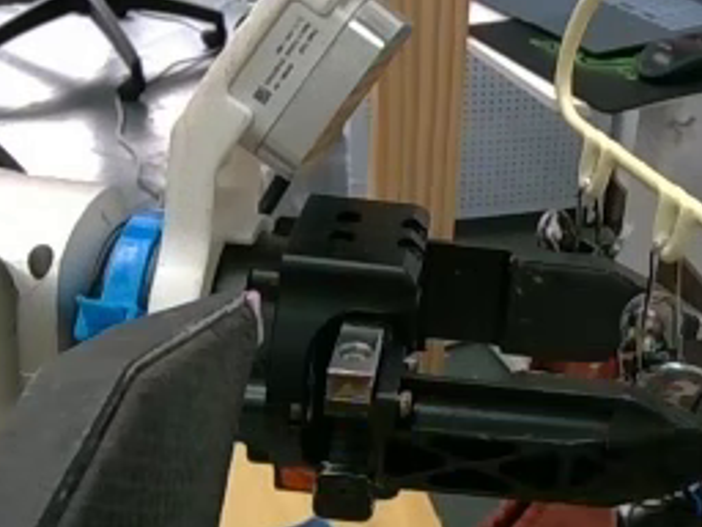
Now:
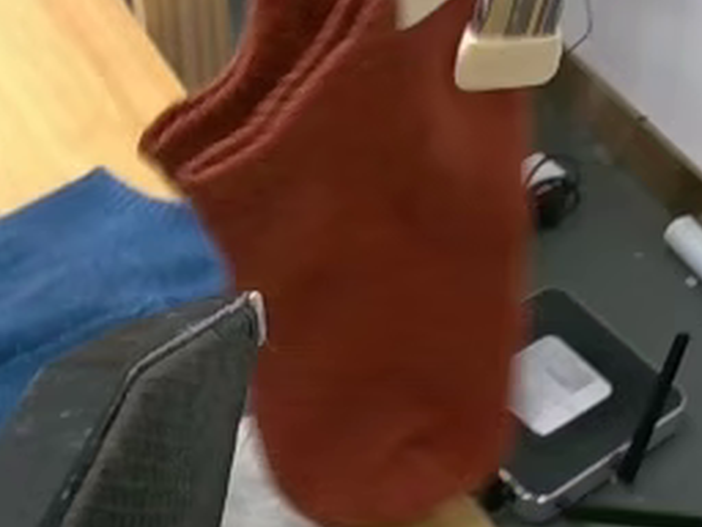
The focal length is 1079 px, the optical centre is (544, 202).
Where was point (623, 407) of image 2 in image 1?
out of view
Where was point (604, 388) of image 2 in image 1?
out of view
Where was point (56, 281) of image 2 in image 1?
out of view
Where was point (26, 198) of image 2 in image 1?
out of view
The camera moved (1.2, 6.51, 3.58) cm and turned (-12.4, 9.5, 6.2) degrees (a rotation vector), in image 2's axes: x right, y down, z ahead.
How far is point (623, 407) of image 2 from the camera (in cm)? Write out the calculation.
Match in image 1: out of view, so can't triangulate
Depth by eye ≈ 115.6 cm
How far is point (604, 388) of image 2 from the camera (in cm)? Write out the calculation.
Match in image 1: out of view, so can't triangulate
Depth by eye ≈ 117.4 cm
